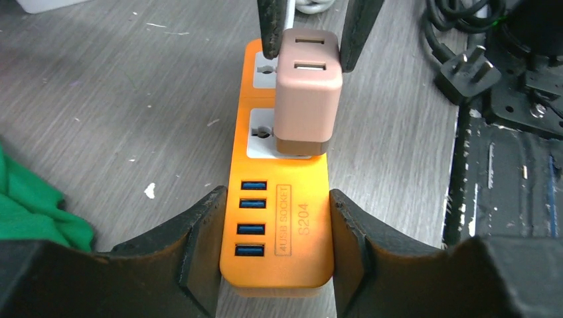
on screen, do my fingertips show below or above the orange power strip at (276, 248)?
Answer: In the photo, the fingertips are above the orange power strip at (276, 248).
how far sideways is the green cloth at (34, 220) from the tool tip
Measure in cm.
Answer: About 12.3 cm to the left.
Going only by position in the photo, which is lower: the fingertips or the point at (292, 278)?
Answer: In the photo, the point at (292, 278) appears lower than the fingertips.
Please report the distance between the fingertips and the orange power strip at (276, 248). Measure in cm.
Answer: The gap is 3.3 cm.
